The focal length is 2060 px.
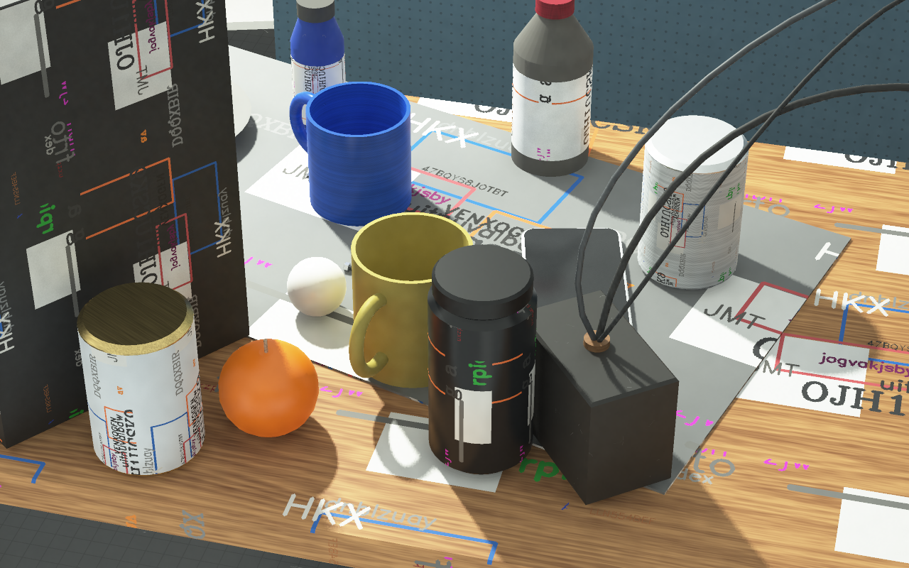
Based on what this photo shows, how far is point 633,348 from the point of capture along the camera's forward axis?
132.2 cm

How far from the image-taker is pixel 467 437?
132.8cm

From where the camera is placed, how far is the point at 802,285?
1520 millimetres

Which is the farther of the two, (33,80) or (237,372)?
(237,372)

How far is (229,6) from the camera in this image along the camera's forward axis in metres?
3.072

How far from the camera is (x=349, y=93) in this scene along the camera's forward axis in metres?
1.597

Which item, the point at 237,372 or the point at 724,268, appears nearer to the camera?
the point at 237,372

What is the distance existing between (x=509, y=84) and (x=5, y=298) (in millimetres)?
845

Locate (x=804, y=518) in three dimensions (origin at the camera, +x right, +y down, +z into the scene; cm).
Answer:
(22.4, 15.1, 132.3)

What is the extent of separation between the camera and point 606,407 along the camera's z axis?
128.4 centimetres

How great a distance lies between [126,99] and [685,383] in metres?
0.431

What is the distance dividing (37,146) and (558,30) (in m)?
0.465

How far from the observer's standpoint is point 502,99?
6.783ft

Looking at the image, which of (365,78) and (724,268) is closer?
(724,268)

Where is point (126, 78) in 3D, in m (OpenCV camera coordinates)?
(-0.205, -0.128, 1.288)

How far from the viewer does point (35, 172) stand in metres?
1.277

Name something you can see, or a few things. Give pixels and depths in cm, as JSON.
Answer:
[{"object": "bottle", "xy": [552, 91], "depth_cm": 158.8}]

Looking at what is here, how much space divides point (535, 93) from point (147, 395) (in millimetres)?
440
